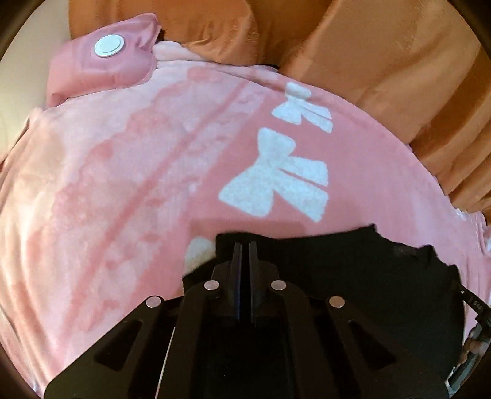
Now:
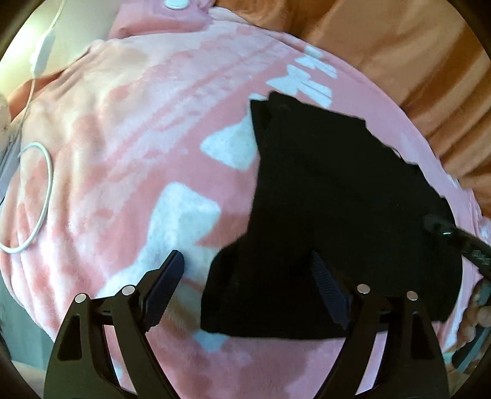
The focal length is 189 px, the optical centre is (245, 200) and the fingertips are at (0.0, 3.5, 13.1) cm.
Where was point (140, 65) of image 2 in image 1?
[54, 178]
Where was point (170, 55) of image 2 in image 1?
[86, 155]
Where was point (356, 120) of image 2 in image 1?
[362, 230]
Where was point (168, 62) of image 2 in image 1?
[80, 174]
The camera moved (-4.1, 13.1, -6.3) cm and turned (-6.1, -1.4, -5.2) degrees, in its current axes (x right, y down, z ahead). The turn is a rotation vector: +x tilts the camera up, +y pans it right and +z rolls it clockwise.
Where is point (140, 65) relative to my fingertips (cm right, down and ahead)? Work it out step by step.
Match in image 1: (54, 178)
Lens distortion: too large to triangulate
Depth ≈ 17.3 cm
Right of the camera ≈ -14.0 cm
Down from the camera ≈ -18.1 cm
Offset = (right, down, depth) - fingertips = (-14.0, -18.1, 17.3) - (0.0, 3.5, 13.1) = (-14.0, -21.6, 4.2) cm
Is that point where the fingertips would close? no
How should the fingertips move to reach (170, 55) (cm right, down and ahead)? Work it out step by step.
Match in image 1: (86, 155)
Lens distortion: too large to triangulate
Depth ≈ 19.2 cm
Right of the camera ≈ -10.6 cm
Down from the camera ≈ -20.6 cm
Offset = (right, down, depth) - fingertips = (-10.6, -20.6, 19.2) - (0.0, 3.5, 13.1) = (-10.6, -24.1, 6.1) cm
Is that point where the fingertips would close? no
